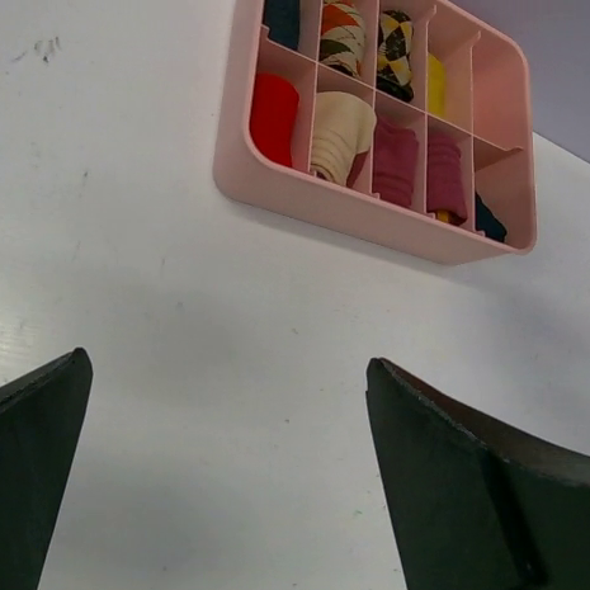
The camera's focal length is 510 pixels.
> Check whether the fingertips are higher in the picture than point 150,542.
Yes.
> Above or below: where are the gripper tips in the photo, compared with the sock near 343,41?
The gripper tips appear below the sock near 343,41 in the photo.
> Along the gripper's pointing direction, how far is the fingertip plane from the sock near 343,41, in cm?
37.6 centimetres along the approach axis.
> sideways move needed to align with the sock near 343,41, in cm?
Just about 8.3 centimetres to the right.
